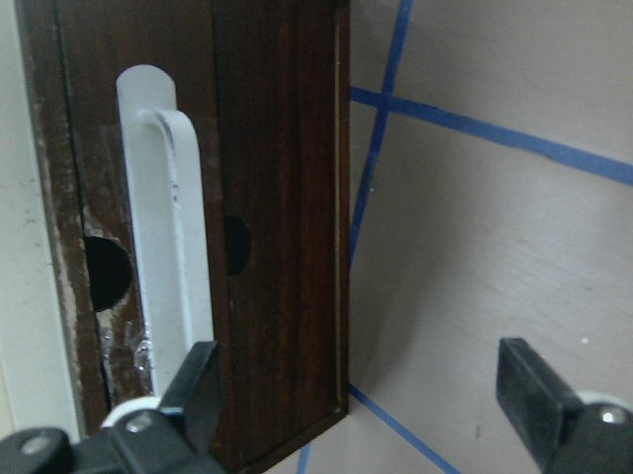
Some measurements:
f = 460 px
**Question:** In the image from the wrist camera, what shift lines the gripper up on the white bar handle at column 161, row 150?
**Answer:** 9.3 centimeters to the left and 6.5 centimeters up

**Question:** Could you estimate how far the white bar handle is from the camera?
**Answer:** Roughly 22.6 centimeters

